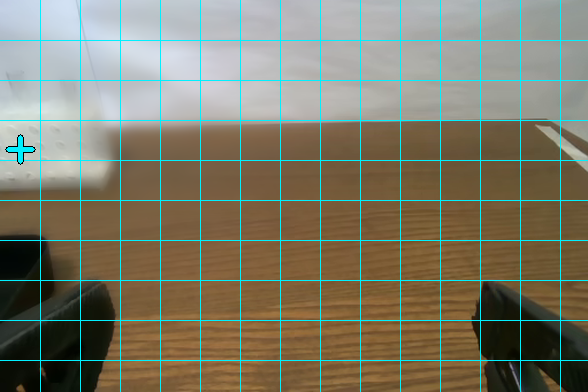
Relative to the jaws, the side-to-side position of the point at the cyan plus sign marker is 32.5 centimeters left.
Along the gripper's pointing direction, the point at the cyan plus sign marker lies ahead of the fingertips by 28.2 centimeters.
